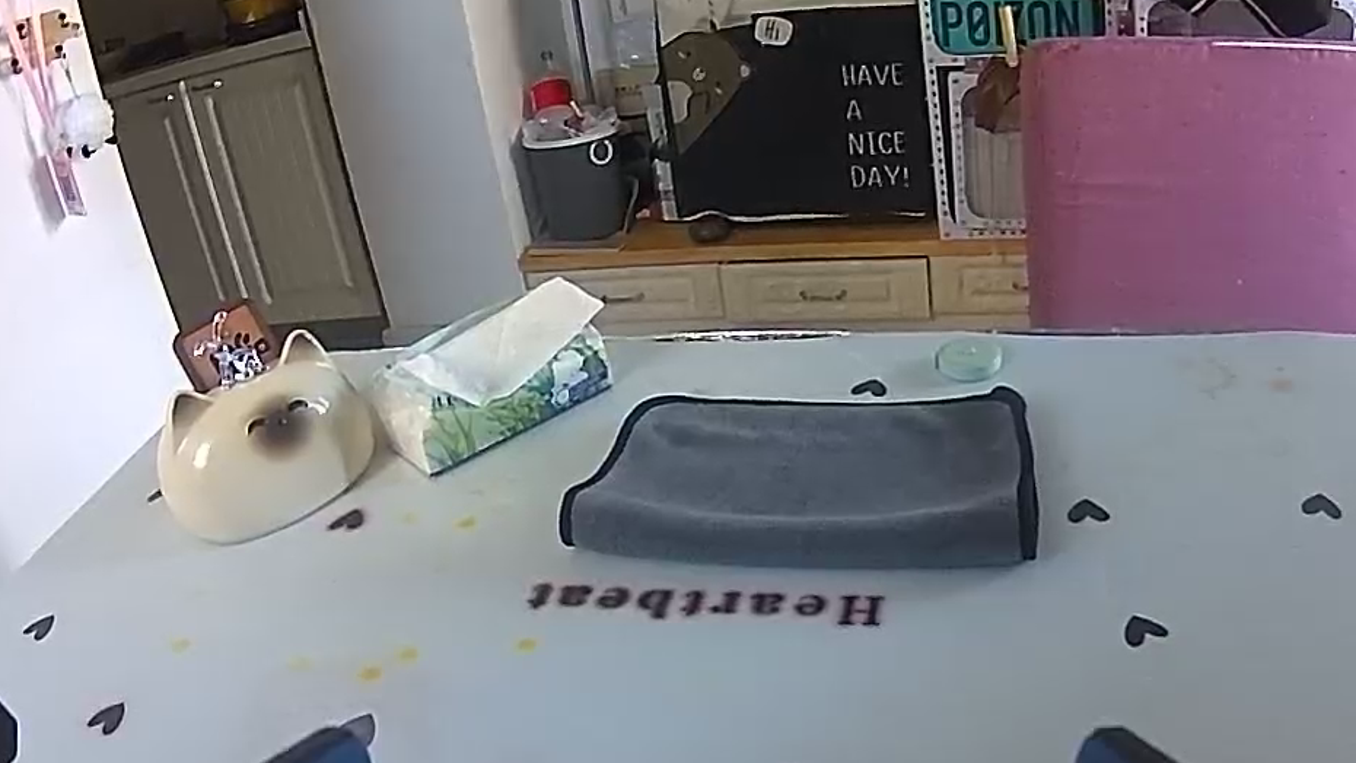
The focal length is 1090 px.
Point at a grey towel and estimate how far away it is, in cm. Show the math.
Position in the image: (704, 479)
Edge pixels: (572, 488), (1034, 476)
Size in the image = √((1034 − 572)² + (488 − 476)²) = 462 px
Actual size ≈ 29.6 cm
Depth = focal length × actual size ÷ size in the image = 1090 × 29.6 ÷ 462 = 69.8 cm
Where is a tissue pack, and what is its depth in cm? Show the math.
Position in the image: (486, 381)
Edge pixels: (385, 430), (592, 326)
Size in the image = √((592 − 385)² + (430 − 326)²) = 232 px
Actual size ≈ 17.8 cm
Depth = focal length × actual size ÷ size in the image = 1090 × 17.8 ÷ 232 = 83.6 cm
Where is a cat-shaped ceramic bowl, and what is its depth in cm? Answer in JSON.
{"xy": [274, 447], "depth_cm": 74.5}
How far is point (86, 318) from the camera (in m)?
1.356
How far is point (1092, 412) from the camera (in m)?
0.758
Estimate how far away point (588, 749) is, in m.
0.552
